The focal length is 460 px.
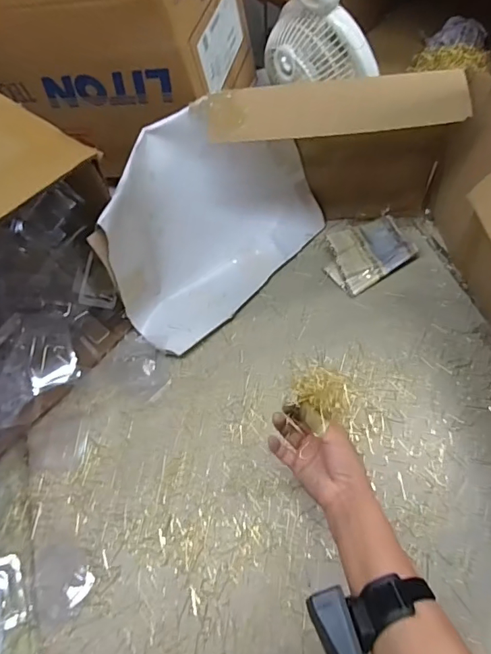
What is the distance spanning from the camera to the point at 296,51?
2.696 feet

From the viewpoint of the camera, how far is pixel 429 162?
785 mm

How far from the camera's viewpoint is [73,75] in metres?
0.722

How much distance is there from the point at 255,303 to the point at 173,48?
15.71 inches

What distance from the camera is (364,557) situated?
450mm

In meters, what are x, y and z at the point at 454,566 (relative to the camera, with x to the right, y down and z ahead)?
(0.256, 0.291, 0.561)

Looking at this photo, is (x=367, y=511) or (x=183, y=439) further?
(x=183, y=439)

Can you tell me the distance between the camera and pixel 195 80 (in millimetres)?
703

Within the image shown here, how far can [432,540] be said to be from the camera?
0.576 metres

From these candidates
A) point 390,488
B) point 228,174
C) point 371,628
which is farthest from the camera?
point 228,174

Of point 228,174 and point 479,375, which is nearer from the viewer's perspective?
point 479,375

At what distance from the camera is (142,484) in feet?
2.171

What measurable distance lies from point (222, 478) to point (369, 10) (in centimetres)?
115.3

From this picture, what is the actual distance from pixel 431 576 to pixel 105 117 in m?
0.861

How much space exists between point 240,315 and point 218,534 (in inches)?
12.92

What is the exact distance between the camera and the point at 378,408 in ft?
2.191

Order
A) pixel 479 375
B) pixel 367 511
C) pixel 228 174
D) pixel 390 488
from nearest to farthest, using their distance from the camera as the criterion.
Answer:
pixel 367 511 < pixel 390 488 < pixel 479 375 < pixel 228 174

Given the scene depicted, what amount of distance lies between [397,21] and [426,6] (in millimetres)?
78

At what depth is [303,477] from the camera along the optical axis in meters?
0.527

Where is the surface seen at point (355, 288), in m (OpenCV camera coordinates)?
(0.186, -0.066, 0.765)

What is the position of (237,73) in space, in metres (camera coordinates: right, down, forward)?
(-0.015, -0.487, 0.864)

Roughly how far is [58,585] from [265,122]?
0.678 m

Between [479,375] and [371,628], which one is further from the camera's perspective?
[479,375]
